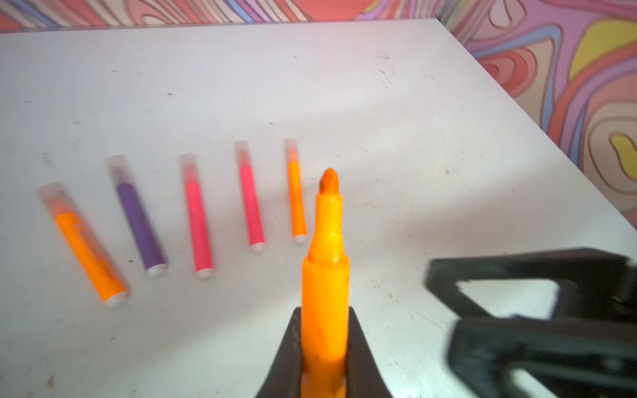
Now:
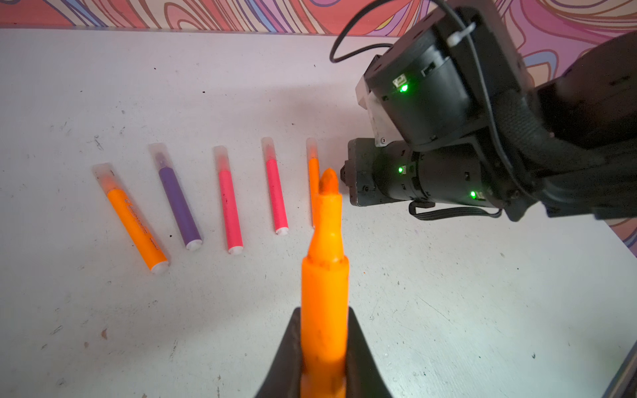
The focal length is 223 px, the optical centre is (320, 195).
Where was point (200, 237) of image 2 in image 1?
[164, 260]
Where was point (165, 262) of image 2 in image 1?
[123, 293]
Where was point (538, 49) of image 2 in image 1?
[540, 22]
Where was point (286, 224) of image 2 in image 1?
[262, 238]
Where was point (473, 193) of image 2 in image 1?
moved
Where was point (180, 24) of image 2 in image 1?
[145, 19]
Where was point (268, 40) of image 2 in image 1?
[244, 31]
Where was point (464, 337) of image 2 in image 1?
hidden
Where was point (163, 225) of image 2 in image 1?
[121, 249]
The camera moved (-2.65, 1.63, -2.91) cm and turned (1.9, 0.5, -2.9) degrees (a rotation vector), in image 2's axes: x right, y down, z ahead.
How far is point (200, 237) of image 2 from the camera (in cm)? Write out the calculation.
Same point in image 1: (164, 260)
Lens distortion: small
With the camera's turn undone = (164, 260) rotated by (-1.9, -0.5, 2.9) degrees = (156, 260)
Shift in x = 156 − 200 = -44 px
Pixels from centre = 156 − 320 = -164 px
Depth = (focal length × move right − pixels from centre × move ahead) ÷ shift = (223 × (-2.65) − (-164) × (-2.91)) ÷ (-44) = (-590.95 − 477.24) ÷ (-44) = -1068.19 ÷ (-44) = 24.3 cm
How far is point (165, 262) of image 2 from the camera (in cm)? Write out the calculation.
Same point in image 1: (123, 293)
Lens distortion: small
With the camera's turn undone = (123, 293) rotated by (-1.9, -0.5, 2.9) degrees = (112, 292)
Shift in x = 112 − 165 = -53 px
Pixels from centre = 112 − 320 = -208 px
Depth = (focal length × move right − pixels from centre × move ahead) ÷ shift = (223 × (-2.65) − (-208) × (-2.91)) ÷ (-53) = (-590.95 − 605.28) ÷ (-53) = -1196.23 ÷ (-53) = 22.6 cm
